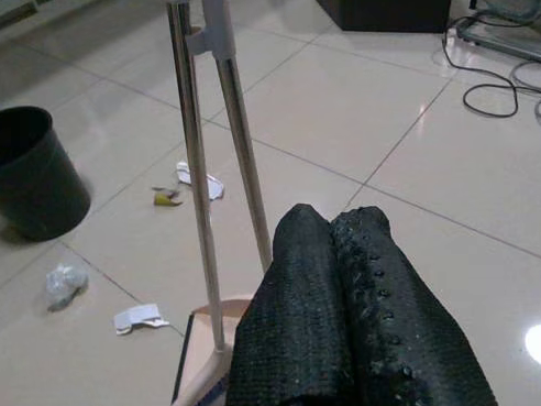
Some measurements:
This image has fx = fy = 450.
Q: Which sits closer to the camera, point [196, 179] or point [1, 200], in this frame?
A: point [196, 179]
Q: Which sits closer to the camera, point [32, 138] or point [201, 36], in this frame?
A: point [201, 36]
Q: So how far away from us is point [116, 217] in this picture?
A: approx. 1098 millimetres
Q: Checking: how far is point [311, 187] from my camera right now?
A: approx. 1075 millimetres
